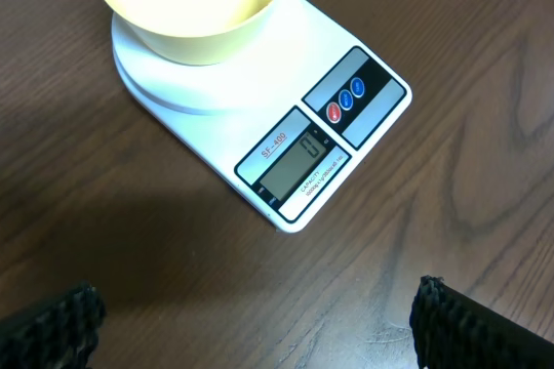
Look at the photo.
* **sideways alignment to the scale at pixel column 281, row 113 (mm):** right by 16
* **gripper-frame vertical shift to the scale at pixel column 281, row 113 (mm):** up by 13
* **camera-to-scale at pixel column 281, row 113 distance (mm):** 240
